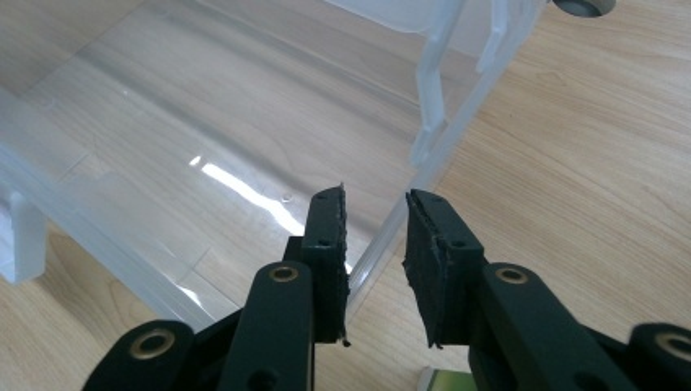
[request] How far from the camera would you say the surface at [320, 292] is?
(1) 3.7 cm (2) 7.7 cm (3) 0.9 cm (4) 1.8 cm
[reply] 2
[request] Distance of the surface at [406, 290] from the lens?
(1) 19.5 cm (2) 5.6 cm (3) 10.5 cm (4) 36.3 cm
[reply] 1
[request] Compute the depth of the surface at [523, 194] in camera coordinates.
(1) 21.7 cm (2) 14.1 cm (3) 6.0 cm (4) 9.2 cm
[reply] 1
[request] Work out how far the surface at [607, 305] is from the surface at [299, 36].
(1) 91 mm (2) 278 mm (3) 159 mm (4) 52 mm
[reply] 2
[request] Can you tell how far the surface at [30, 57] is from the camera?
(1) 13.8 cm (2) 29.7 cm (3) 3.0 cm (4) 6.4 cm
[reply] 2
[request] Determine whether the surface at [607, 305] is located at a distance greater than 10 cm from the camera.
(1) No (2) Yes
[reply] 2
